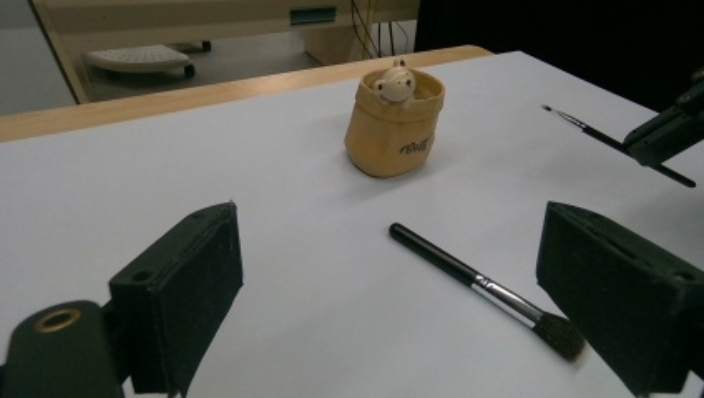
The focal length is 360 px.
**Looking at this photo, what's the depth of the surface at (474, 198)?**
33.0 cm.

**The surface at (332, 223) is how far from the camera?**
28.9 cm.

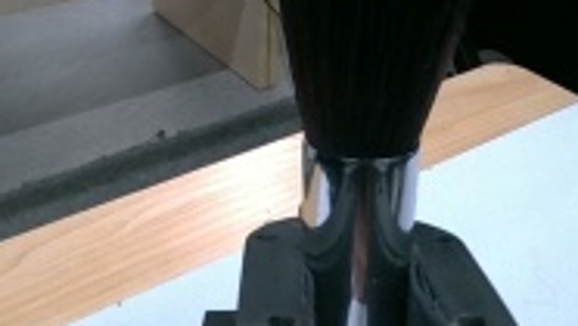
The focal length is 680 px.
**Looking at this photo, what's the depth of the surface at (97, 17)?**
208.4 cm.

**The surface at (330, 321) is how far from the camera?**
9.0 cm.

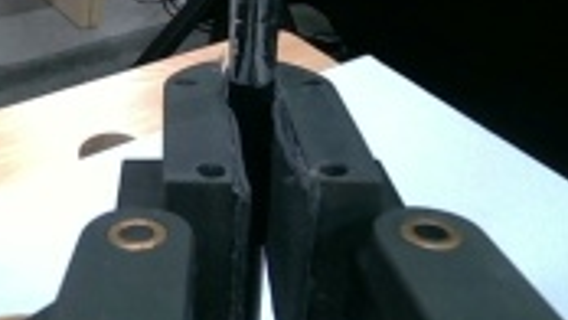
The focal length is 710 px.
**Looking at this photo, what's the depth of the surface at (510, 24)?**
119.6 cm.

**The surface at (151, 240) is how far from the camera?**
6.9 cm.

